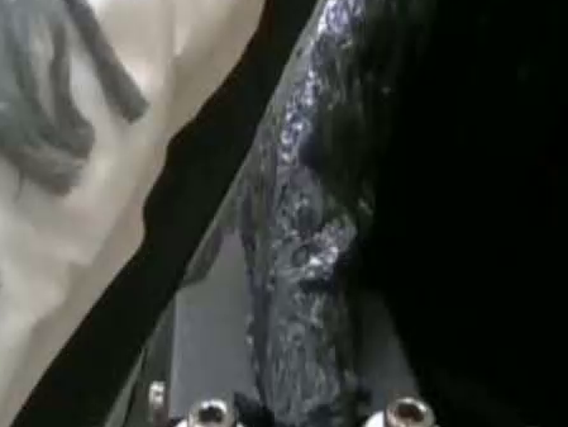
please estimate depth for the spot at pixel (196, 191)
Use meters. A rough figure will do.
0.58 m.
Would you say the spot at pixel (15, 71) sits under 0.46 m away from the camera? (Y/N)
Y.
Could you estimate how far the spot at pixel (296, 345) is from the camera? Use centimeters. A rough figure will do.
10 cm.
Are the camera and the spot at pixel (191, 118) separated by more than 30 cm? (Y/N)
Y.
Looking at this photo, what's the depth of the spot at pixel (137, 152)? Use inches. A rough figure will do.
15 in.
